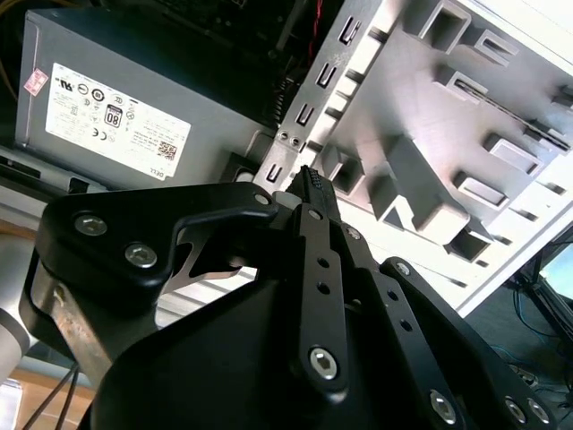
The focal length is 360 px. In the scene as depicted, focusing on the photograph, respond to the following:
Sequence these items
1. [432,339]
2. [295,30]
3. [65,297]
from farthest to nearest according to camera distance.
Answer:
[295,30] > [432,339] > [65,297]

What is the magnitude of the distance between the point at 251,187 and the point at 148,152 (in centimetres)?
11.7

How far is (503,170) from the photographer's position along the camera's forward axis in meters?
0.371

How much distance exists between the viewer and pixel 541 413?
0.079m

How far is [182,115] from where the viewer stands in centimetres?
19.9

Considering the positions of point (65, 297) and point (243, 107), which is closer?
point (65, 297)

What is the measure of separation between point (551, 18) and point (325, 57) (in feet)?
0.861

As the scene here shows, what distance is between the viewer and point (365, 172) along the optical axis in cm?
38.0

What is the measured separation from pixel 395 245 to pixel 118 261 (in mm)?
404

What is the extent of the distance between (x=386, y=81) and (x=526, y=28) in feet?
0.405

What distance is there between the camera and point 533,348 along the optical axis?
1.734 meters

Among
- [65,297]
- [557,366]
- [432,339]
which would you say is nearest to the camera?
[65,297]

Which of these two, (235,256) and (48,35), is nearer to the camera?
(235,256)

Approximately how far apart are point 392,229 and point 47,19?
1.220 feet

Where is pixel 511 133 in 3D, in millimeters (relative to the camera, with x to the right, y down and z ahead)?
(225, -79, 350)

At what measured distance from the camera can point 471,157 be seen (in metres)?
0.365

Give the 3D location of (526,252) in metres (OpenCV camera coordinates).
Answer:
(0.300, 0.050, 0.437)

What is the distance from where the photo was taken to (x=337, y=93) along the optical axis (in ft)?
1.131

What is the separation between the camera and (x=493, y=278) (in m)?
0.461

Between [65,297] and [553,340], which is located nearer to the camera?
[65,297]

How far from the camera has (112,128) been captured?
0.671ft

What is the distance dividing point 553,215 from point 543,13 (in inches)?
8.79

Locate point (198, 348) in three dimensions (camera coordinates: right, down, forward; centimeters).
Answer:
(-1.6, 2.5, 6.5)
